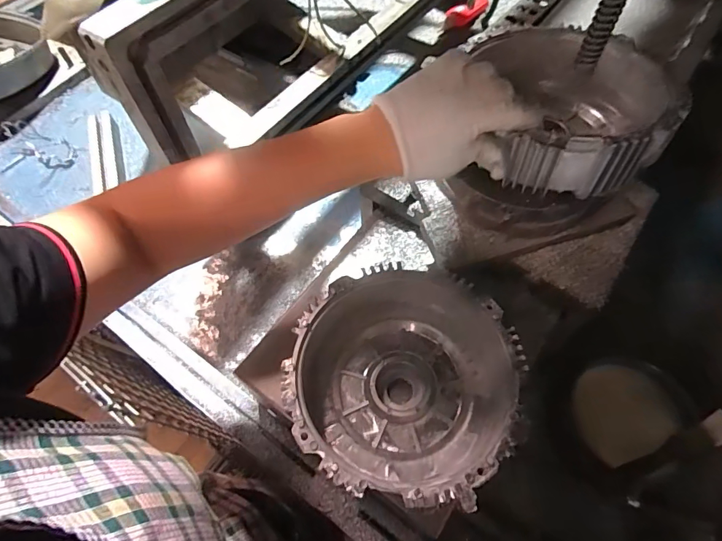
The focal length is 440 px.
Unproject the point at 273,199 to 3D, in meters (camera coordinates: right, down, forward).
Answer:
(-0.070, -0.057, 0.351)

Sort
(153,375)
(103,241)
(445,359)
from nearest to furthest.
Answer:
(103,241)
(445,359)
(153,375)

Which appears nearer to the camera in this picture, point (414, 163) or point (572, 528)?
point (414, 163)

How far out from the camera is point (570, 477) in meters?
0.551

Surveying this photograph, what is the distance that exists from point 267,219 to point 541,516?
18.50 inches

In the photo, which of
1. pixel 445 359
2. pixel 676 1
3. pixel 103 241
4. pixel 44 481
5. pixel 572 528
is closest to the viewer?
pixel 44 481

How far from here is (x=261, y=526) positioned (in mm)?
476

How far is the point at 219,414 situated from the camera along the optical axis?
0.541 m

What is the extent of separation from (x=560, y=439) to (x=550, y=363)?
0.363 feet

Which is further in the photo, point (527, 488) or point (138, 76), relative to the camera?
point (527, 488)

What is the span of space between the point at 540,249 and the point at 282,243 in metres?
0.410

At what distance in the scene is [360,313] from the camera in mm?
444

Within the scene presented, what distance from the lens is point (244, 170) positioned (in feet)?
1.138

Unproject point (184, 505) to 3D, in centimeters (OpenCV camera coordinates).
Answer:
(-10.9, 14.6, 27.1)

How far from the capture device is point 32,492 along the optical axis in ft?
0.677

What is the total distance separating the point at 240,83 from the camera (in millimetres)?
898

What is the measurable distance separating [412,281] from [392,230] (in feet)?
0.450

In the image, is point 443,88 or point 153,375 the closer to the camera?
point 443,88

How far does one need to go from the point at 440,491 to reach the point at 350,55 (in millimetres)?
687

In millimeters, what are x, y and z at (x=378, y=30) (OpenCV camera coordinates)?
(31, -432, 785)

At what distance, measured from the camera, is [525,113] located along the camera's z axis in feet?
1.088

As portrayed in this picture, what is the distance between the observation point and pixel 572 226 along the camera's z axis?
456mm

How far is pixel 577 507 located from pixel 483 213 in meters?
0.379
